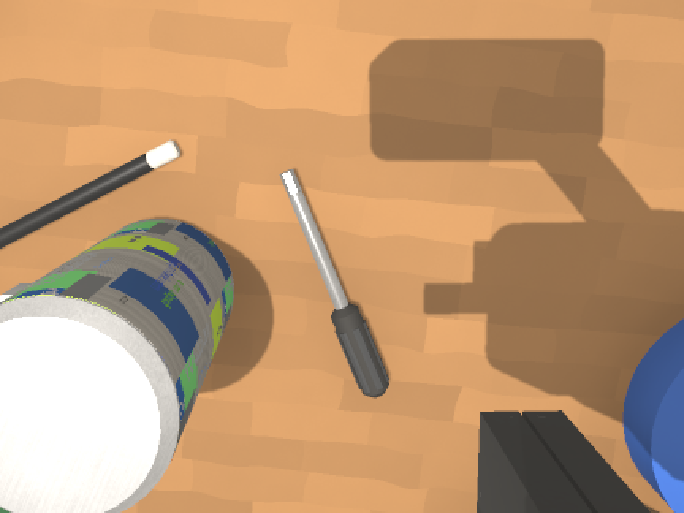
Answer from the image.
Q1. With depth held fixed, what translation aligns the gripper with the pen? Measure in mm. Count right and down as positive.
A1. -142, -14

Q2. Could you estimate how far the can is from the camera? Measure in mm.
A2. 154

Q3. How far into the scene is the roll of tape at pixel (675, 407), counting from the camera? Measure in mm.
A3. 256

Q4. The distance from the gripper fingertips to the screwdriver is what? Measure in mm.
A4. 172

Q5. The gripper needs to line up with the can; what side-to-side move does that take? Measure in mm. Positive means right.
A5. -89

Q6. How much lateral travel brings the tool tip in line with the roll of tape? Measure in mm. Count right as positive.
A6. 125

